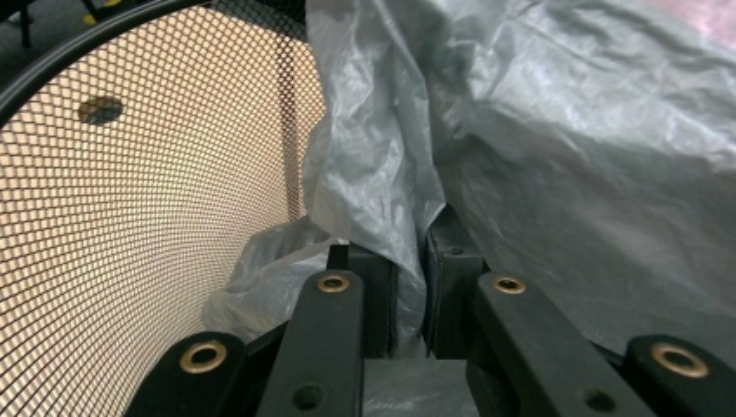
What's the camera depth reading for pixel (78, 21)? (in m)
It's roughly 1.44 m from the lens.

How far is pixel (44, 35) located from pixel (46, 40)? (in m)
That's roughly 0.03 m.

If I'm looking through this camera, how far away is pixel (46, 40)? (in m)
I'd say 1.36 m.

I want the one farther from the camera, pixel (42, 72) or pixel (44, 35).
Pixel (44, 35), by depth.

At what distance from the camera does pixel (39, 79) appear? (in m)
About 0.11 m from the camera.

